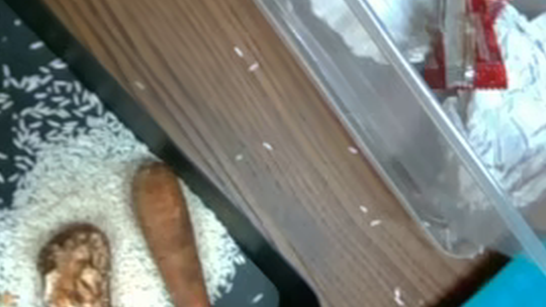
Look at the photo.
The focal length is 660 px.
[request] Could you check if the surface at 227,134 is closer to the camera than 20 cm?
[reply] no
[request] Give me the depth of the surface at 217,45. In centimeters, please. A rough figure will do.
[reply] 36 cm
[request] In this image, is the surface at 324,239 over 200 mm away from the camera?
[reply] yes
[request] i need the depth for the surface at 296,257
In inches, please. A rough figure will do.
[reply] 15 in
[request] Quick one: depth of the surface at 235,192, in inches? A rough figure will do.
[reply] 15 in
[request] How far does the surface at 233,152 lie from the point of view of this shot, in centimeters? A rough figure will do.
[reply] 37 cm
